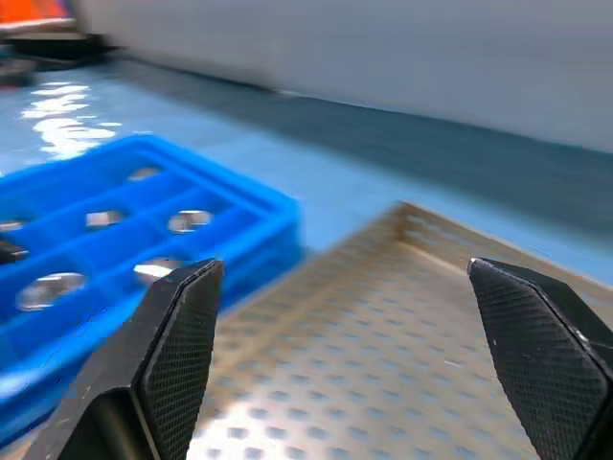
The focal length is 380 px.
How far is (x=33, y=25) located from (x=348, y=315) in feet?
4.200

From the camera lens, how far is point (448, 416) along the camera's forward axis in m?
0.197

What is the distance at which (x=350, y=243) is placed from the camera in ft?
0.931

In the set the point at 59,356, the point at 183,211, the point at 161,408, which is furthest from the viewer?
the point at 183,211

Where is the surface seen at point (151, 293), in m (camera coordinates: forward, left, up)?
(0.076, 0.030, -0.013)

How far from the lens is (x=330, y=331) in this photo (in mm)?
246

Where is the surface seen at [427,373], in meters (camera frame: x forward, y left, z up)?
(0.219, -0.074, -0.083)

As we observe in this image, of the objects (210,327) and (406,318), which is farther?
(406,318)

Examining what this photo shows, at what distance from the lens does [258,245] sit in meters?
0.239

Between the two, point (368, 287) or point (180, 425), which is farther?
point (368, 287)

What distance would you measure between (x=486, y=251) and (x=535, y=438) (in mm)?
214

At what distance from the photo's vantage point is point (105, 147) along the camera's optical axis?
1.215 ft

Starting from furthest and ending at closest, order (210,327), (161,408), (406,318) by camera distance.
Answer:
(406,318), (210,327), (161,408)

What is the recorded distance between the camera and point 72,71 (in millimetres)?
931

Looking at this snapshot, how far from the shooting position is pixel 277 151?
1.547 ft

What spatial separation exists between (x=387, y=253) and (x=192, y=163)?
7.25 inches

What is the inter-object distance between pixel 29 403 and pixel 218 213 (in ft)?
0.580

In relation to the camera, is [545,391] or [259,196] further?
[259,196]

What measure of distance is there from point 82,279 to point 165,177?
5.05 inches

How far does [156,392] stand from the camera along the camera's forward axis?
2.39 inches

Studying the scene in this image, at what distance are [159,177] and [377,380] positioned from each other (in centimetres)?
26.2

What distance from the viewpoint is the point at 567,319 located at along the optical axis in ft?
0.221

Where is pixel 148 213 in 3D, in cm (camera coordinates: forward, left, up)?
(30.2, 12.2, 1.4)
